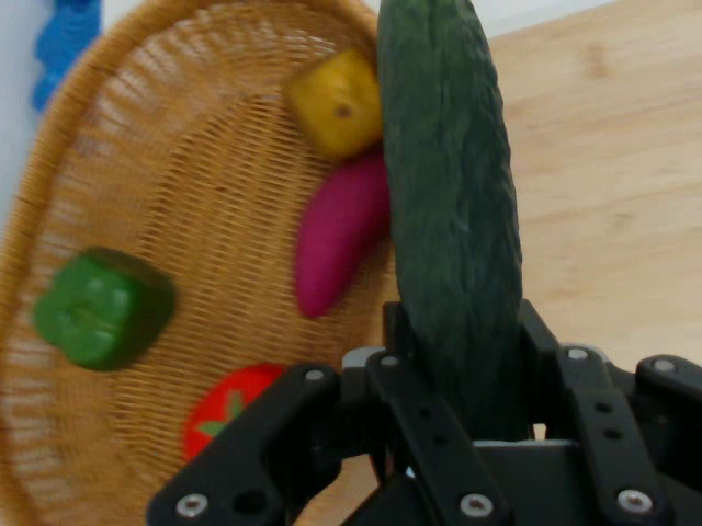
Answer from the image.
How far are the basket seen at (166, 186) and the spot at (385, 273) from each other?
Approximately 0.180 m.

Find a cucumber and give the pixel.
(450, 209)

